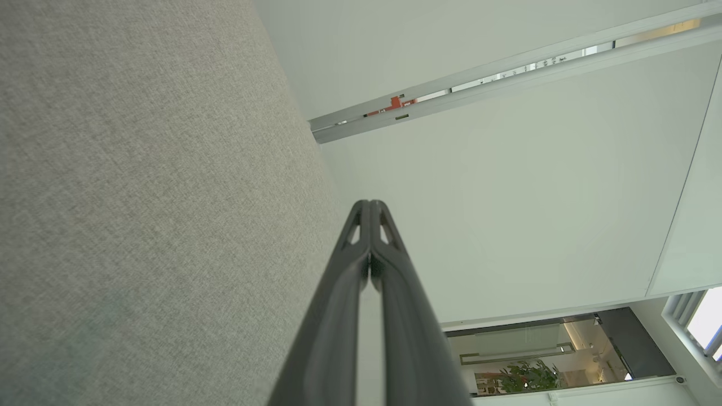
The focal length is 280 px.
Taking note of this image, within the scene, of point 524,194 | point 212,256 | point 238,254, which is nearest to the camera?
point 212,256

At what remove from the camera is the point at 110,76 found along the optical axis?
0.479 ft

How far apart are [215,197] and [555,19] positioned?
2.383 ft

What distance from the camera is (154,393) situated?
138 mm

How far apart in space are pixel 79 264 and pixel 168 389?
83 mm

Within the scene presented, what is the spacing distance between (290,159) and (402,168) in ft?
1.69

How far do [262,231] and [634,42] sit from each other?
2.741 ft

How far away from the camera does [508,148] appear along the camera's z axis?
727 mm

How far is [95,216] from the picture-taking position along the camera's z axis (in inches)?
5.05

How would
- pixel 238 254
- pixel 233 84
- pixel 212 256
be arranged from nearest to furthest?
pixel 212 256, pixel 238 254, pixel 233 84

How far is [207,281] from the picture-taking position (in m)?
0.18

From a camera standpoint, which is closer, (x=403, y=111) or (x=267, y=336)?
(x=267, y=336)

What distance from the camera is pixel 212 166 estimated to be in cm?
20.2

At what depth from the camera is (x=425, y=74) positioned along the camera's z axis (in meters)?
0.65

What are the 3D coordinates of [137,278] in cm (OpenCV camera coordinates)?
(-11.8, 4.5, 14.1)

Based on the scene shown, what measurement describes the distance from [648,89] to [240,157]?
0.89 m

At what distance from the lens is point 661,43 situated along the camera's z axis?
556 mm

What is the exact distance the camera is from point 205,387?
0.16 meters

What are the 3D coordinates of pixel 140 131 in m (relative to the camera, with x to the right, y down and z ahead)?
(-0.130, -0.037, 0.157)

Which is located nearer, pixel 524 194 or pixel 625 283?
pixel 524 194

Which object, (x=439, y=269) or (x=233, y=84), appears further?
(x=439, y=269)

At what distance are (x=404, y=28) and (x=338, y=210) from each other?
448mm

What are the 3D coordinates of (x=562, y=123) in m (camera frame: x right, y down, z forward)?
(0.505, -0.176, 0.678)
